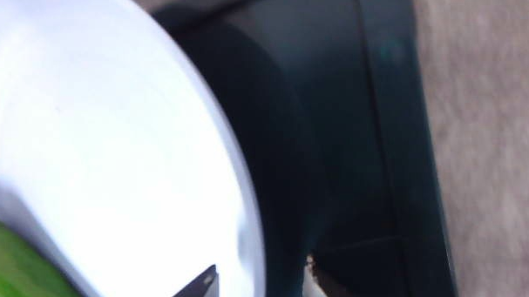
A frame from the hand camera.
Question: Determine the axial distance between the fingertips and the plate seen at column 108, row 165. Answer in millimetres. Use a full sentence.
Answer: The remaining forward travel before the fingers are even with the plate seen at column 108, row 165 is 53 mm.

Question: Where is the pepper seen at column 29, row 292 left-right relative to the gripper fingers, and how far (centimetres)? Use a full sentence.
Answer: For the fingers to line up with the pepper seen at column 29, row 292, the hand should shift 11.1 cm to the left.

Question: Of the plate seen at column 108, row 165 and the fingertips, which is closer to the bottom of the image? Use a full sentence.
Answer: The fingertips are closer to the bottom edge than the plate seen at column 108, row 165.

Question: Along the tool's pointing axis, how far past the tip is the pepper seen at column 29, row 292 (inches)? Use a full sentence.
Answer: In the pointing direction, the distance still to close between the jaws and the pepper seen at column 29, row 292 is 1.7 in.

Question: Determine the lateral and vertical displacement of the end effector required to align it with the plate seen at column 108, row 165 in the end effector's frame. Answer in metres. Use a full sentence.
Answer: To line the gripper up with the plate seen at column 108, row 165 in its own frame, it should move 0.068 m to the left and 0.023 m up.

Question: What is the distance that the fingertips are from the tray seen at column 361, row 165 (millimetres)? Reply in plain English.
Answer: Straight-line range from the fingertips to the tray seen at column 361, row 165: 49 mm.

